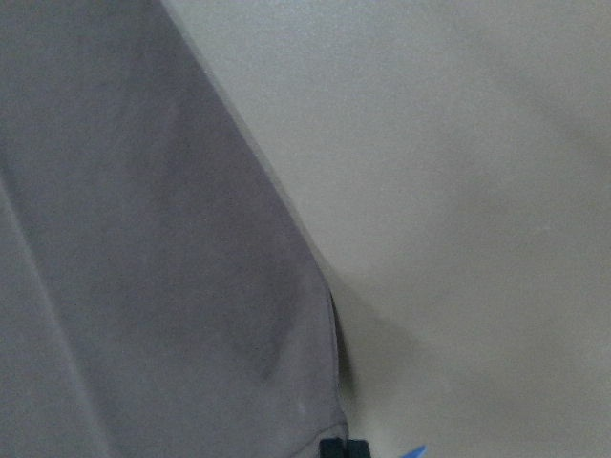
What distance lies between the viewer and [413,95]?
18.6 centimetres

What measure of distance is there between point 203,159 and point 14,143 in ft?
0.34

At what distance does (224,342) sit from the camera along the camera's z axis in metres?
0.20

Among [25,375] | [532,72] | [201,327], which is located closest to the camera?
[532,72]

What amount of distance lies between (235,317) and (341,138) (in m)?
0.09

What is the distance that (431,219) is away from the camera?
18.4cm

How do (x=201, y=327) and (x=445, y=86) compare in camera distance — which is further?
(x=201, y=327)

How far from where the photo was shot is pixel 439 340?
0.18 m

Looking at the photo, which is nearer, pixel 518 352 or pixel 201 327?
pixel 518 352

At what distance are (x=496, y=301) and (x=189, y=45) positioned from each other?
0.584ft

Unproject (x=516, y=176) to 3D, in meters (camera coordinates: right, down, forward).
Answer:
(0.084, -0.020, 0.177)

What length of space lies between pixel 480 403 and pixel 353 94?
139 millimetres

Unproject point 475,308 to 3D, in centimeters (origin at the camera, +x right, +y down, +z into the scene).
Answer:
(6.9, 3.3, 18.0)

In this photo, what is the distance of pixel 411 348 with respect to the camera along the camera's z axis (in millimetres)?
186

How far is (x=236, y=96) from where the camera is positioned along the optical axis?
0.20 metres

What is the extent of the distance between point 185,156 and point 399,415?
0.15 meters

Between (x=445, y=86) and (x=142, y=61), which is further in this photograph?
(x=142, y=61)

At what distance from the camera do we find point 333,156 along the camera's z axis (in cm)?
19.3

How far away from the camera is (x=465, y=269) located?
18.1cm

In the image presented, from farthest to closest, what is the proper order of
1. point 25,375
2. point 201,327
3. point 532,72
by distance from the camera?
point 25,375 > point 201,327 > point 532,72

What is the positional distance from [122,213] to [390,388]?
148mm

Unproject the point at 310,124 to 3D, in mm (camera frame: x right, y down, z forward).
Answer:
(2, -46, 196)

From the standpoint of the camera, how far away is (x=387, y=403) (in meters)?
0.19
